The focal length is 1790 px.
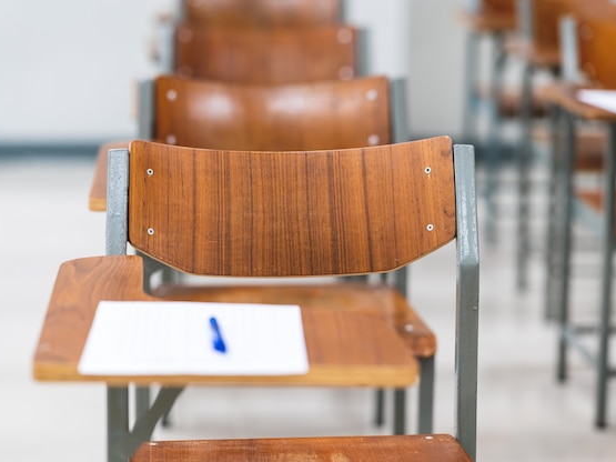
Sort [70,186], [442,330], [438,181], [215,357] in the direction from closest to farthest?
1. [215,357]
2. [438,181]
3. [442,330]
4. [70,186]

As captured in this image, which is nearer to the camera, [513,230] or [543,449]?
[543,449]

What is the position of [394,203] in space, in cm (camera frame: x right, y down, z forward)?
(12, -4, 248)

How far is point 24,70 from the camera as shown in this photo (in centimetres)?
939

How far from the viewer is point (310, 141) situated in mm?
3695

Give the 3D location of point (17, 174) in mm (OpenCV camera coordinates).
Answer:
(-1450, -280, 8909)

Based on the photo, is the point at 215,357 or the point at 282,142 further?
the point at 282,142

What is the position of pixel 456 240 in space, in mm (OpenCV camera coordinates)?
(199, 13, 2392)

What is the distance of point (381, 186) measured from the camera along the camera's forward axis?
2.48 meters

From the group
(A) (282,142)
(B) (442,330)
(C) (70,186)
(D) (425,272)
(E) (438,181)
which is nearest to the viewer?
(E) (438,181)

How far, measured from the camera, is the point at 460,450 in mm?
2339

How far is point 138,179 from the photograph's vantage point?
7.87 feet

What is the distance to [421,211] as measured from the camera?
2.46 m

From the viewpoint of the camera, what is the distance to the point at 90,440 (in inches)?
165

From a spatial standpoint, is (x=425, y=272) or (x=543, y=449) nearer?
(x=543, y=449)

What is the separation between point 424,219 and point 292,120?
1.25 meters

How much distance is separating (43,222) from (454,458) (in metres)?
5.37

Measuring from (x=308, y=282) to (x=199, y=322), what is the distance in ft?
7.19

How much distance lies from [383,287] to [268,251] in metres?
1.32

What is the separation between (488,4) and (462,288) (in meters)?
5.43

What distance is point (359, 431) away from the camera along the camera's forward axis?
434 centimetres

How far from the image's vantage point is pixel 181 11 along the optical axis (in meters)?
6.23

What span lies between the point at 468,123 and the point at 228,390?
10.1ft
